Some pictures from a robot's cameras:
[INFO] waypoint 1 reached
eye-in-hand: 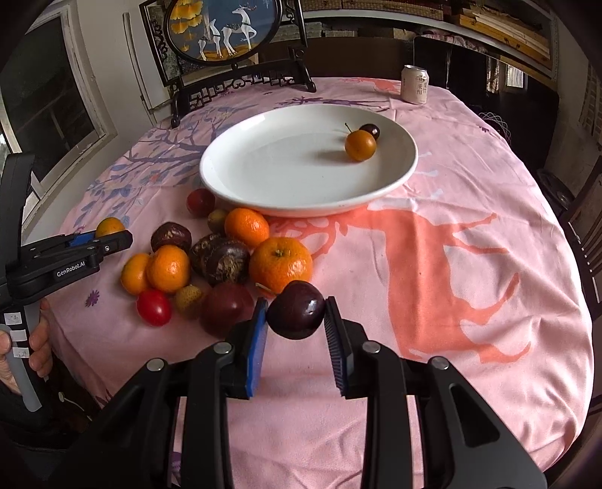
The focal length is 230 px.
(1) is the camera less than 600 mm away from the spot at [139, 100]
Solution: no
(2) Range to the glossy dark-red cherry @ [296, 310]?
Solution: 107 mm
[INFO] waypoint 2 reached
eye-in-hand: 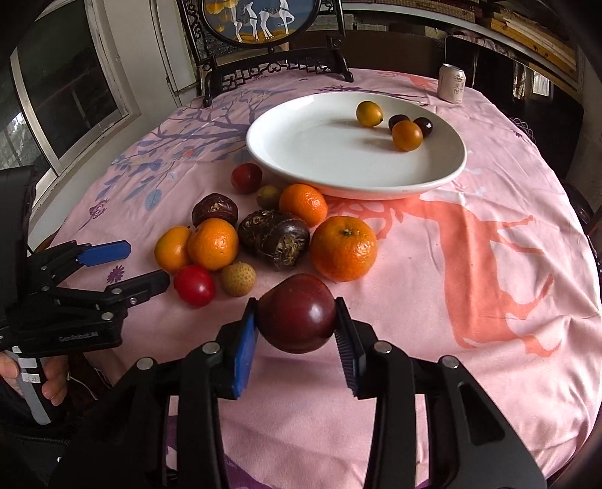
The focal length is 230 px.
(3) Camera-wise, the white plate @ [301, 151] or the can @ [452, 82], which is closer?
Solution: the white plate
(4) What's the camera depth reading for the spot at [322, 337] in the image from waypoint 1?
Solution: 145 mm
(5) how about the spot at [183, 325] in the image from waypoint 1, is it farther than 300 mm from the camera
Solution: no
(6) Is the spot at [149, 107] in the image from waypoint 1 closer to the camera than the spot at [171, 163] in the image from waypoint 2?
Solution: no
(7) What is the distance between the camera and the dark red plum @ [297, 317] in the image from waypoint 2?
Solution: 97 mm
